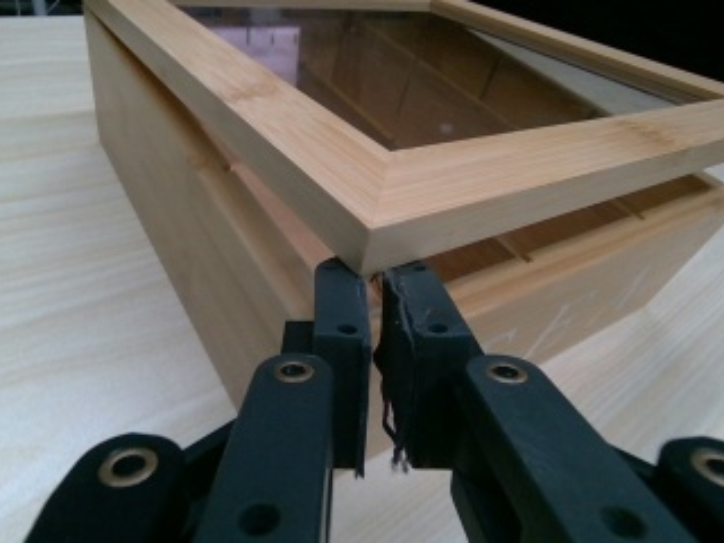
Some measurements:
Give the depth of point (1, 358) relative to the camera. 0.167 m
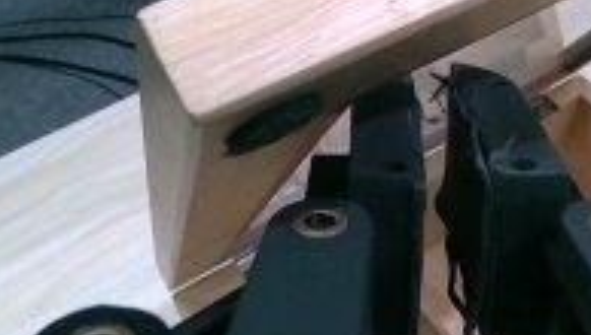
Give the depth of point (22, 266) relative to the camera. 0.379 m
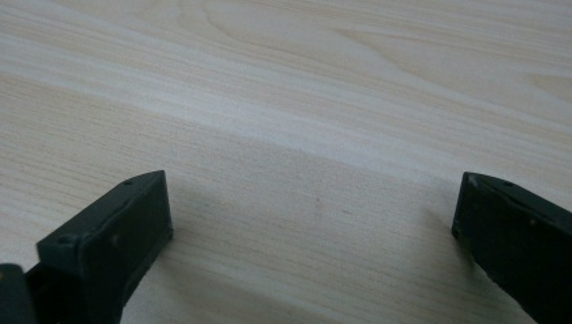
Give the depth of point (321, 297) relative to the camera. 0.089 m
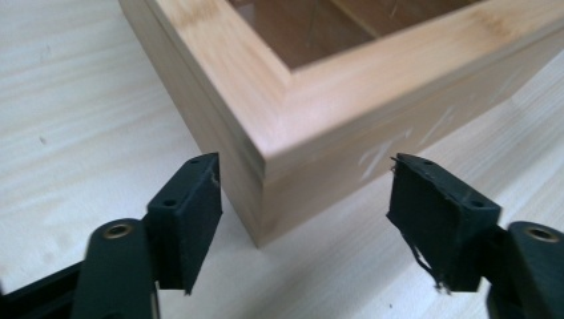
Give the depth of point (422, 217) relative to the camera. 0.082 m
